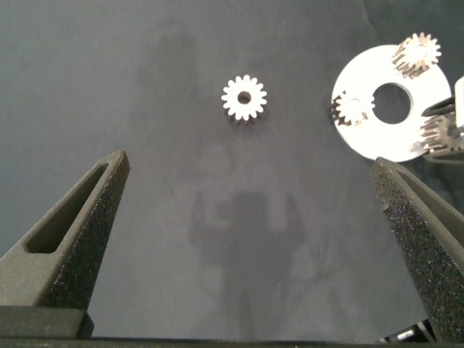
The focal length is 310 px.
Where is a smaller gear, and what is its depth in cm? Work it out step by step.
Location: (352, 106)
Edges: (332, 105), (369, 112)
Size in pixels = sqrt((369 - 332)^2 + (112 - 105)^2) = 38 px
Physical size ≈ 4.6 cm
Distance from the camera = focal length * physical size / size in pixels = 310 * 4.6 / 38 = 37.5 cm
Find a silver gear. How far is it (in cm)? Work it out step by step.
Location: (245, 96)
Edges: (225, 102), (266, 93)
Size in pixels = sqrt((266 - 225)^2 + (102 - 93)^2) = 42 px
Physical size ≈ 4.8 cm
Distance from the camera = focal length * physical size / size in pixels = 310 * 4.8 / 42 = 35.4 cm
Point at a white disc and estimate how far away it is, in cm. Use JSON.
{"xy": [380, 139], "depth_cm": 37.3}
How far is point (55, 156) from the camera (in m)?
0.38
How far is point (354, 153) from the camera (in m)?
0.38
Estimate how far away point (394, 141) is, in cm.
37.2
